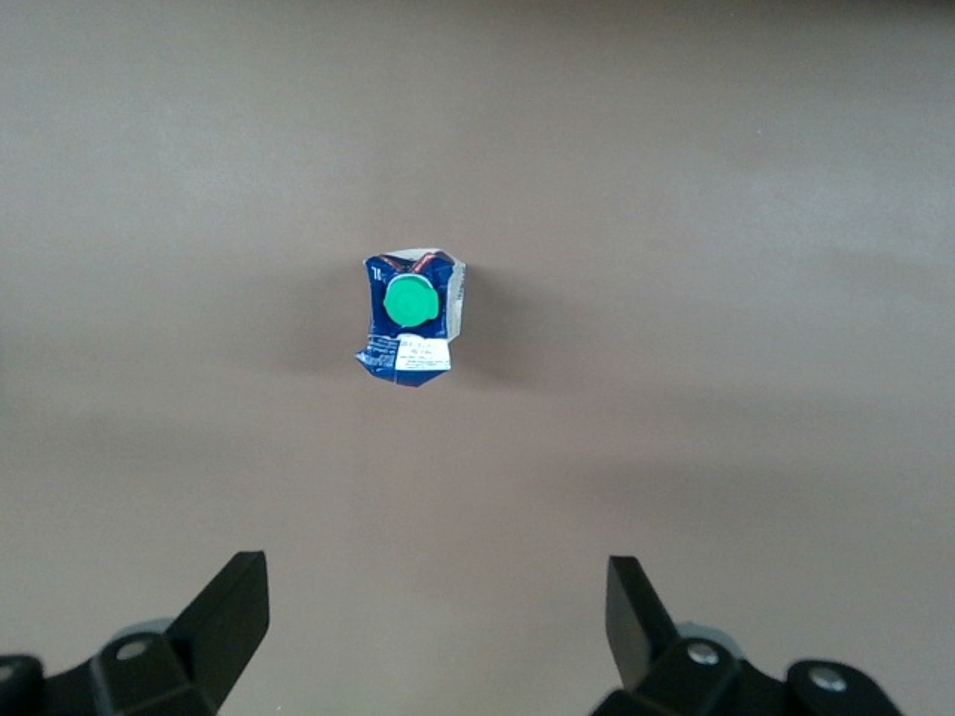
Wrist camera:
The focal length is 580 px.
Estimate depth: the round green cap. About 371 millimetres.
Which way should you move, and how far in each direction, so you point directly at the round green cap? The offset is 33 millimetres to the left and 77 millimetres up.
